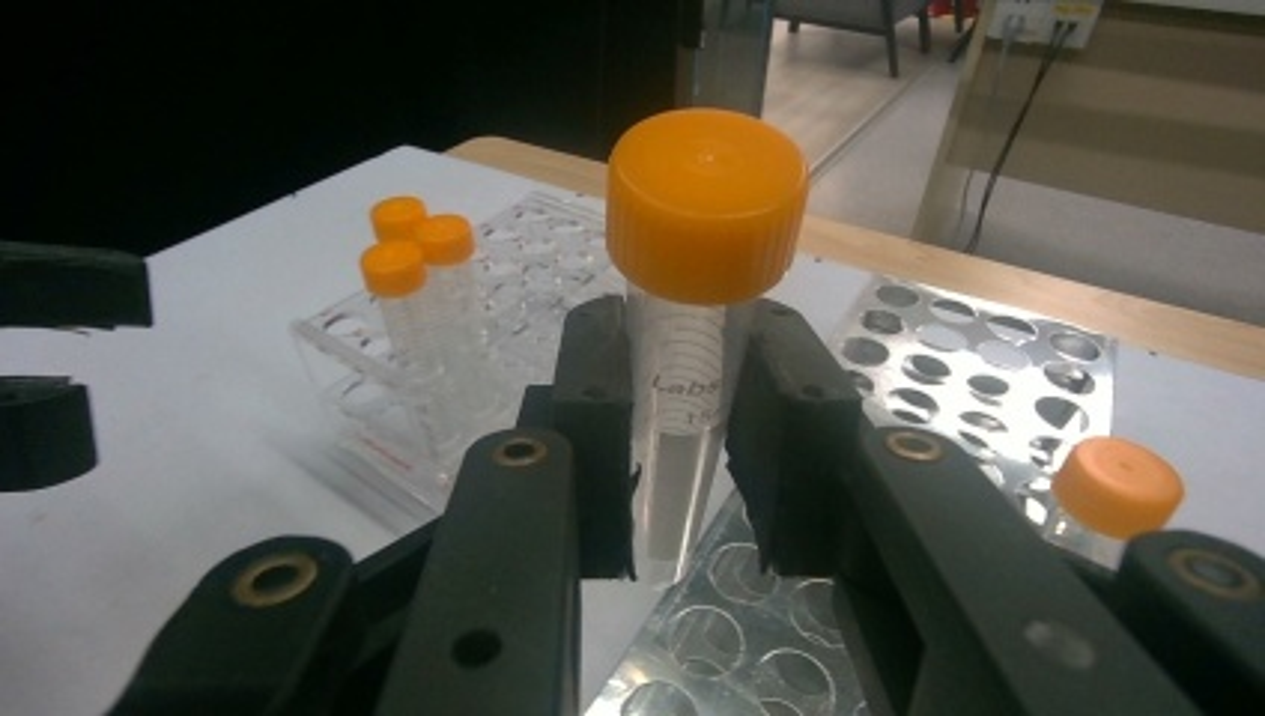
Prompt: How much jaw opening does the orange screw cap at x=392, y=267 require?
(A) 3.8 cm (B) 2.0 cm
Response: B

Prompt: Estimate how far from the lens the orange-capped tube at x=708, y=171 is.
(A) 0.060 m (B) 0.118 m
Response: A

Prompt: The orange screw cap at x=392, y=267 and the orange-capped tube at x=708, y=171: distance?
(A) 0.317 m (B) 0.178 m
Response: B

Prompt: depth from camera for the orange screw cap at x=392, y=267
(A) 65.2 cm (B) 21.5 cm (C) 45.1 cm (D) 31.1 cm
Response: B

